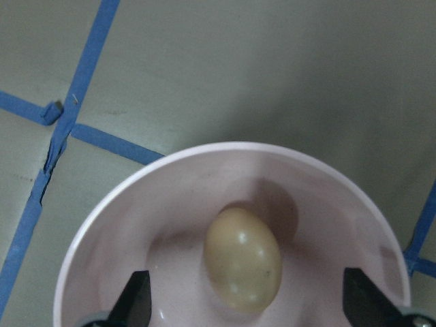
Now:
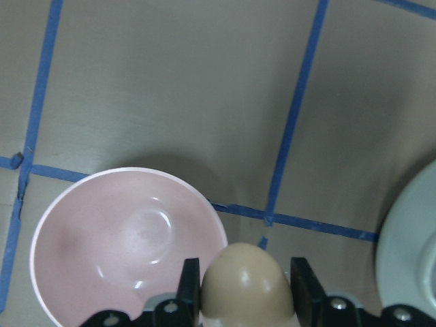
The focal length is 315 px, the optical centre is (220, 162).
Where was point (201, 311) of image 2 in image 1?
moved
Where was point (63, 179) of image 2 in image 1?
[117, 153]
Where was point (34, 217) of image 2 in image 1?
[63, 204]
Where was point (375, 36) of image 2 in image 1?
out of view
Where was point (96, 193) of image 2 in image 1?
[168, 182]
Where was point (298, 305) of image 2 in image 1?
on the gripper
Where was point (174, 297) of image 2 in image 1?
on the gripper
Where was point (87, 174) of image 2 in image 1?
[154, 152]
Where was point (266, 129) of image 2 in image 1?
out of view
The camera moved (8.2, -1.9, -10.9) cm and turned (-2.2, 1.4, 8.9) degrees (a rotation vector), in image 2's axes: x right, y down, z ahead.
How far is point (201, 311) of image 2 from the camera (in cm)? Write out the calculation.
Match in image 1: it moved, so can't triangulate
Estimated depth: about 14.3 cm
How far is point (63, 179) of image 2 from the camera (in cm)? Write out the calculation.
Match in image 1: (117, 153)
Lens distortion: small
With the camera's turn undone = (117, 153) rotated by (2.2, -1.4, -8.9) degrees = (107, 158)
Shift in x = 107 - 63 = 44 px
Pixels from centre = 107 - 220 = -113 px
Depth = (focal length * move right - pixels from centre * move ahead) / shift = (315 * 8.2 - (-113) * (-10.9)) / 44 = (2583 - 1231.7) / 44 = 1351.3 / 44 = 30.7 cm
